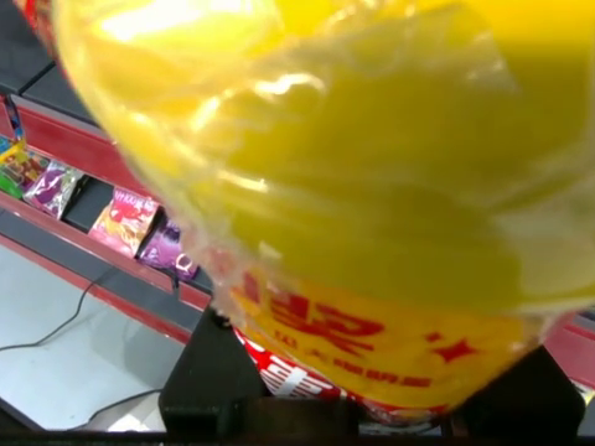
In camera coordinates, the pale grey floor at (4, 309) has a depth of 128 cm.
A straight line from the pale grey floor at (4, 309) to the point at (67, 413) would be 40 cm long.
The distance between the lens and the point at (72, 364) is 118 cm.
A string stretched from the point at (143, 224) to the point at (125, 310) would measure 53 cm.
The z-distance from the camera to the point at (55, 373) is 118 cm.
